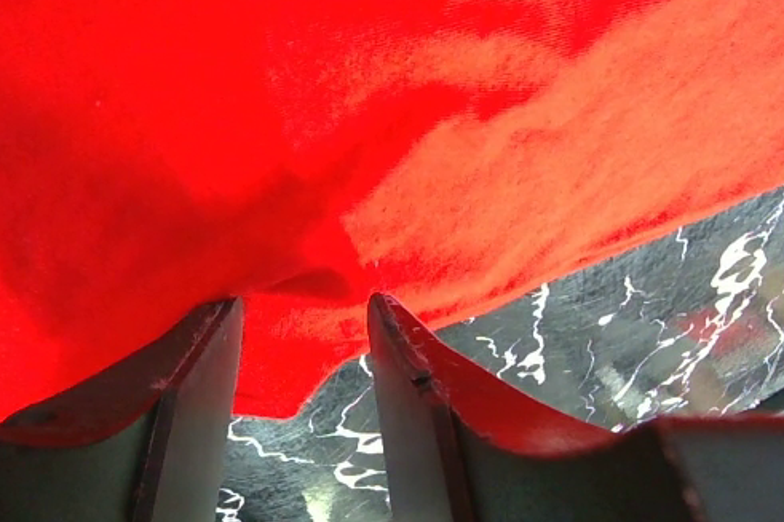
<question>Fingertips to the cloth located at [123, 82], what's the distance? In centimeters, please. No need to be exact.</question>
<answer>Around 7 cm</answer>
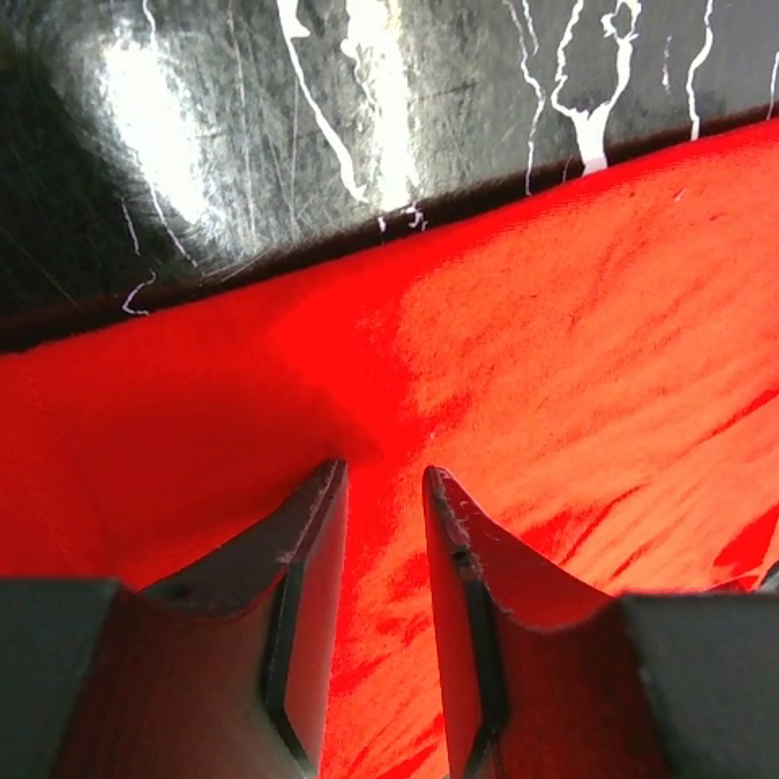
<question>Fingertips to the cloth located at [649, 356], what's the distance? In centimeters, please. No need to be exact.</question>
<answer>Around 12 cm</answer>
